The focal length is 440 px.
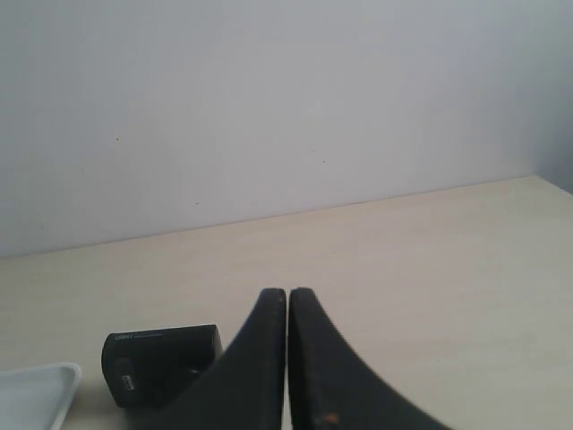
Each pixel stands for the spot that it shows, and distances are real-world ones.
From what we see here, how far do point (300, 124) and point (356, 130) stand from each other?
0.082 m

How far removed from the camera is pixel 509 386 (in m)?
0.349

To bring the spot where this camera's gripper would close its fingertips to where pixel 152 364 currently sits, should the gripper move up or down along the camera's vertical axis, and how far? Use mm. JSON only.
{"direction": "down", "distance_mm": 95}

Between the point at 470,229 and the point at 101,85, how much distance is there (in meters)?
0.512

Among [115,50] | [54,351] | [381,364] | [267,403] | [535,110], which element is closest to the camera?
[267,403]

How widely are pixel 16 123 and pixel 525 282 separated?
648 millimetres

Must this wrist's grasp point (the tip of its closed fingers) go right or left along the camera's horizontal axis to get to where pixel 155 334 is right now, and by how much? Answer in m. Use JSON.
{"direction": "left", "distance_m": 0.104}

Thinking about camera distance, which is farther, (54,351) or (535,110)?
(535,110)

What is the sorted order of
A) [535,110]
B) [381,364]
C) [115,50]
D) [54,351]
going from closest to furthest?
[381,364], [54,351], [115,50], [535,110]

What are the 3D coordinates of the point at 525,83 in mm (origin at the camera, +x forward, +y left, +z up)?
(621, -334, 158)

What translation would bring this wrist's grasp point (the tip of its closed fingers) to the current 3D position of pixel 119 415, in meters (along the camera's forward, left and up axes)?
(0.257, 0.142, -0.151)

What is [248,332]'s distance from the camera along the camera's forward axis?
91 mm

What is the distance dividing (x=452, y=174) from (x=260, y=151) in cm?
29.6

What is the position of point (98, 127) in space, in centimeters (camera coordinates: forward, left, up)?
(60.5, 25.5, 9.5)

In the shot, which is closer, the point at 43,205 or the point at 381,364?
the point at 381,364

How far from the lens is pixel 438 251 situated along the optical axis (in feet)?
1.750

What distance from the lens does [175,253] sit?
624mm

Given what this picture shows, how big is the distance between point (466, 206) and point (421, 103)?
158mm

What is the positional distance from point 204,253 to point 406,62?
1.238 feet

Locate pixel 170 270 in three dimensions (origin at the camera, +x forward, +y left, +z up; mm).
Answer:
(583, 151, -97)

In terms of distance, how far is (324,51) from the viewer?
22.90 inches

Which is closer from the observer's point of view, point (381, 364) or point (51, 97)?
point (381, 364)

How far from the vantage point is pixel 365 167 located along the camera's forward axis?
26.05 inches

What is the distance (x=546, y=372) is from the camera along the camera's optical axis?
35.6 cm

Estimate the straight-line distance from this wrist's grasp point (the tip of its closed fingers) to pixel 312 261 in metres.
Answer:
0.437

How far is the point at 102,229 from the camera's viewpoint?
0.675m

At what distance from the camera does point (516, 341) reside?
38.9 centimetres
